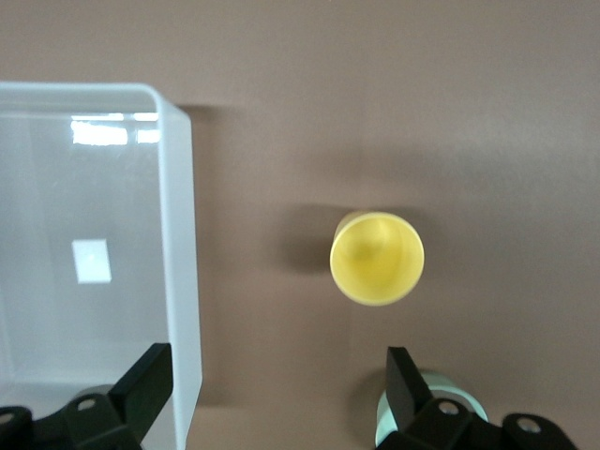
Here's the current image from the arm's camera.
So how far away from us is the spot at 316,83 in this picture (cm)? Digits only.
34.3
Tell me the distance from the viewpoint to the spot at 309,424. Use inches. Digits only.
16.7
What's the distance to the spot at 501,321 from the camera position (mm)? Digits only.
396
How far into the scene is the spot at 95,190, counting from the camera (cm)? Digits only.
36.5
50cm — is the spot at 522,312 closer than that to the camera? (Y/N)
Y
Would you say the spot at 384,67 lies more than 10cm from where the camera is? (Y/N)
Y
